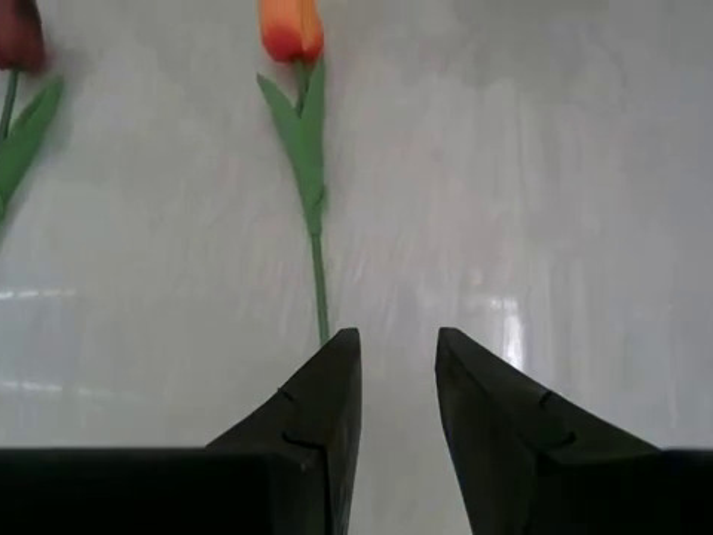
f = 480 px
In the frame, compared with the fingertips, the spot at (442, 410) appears lower.
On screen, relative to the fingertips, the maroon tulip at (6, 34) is higher.
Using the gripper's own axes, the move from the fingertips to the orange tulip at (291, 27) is 4.5 centimetres left, 8.9 centimetres up and 20.0 centimetres forward.
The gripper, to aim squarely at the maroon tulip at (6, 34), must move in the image up.
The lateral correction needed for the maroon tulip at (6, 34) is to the left.
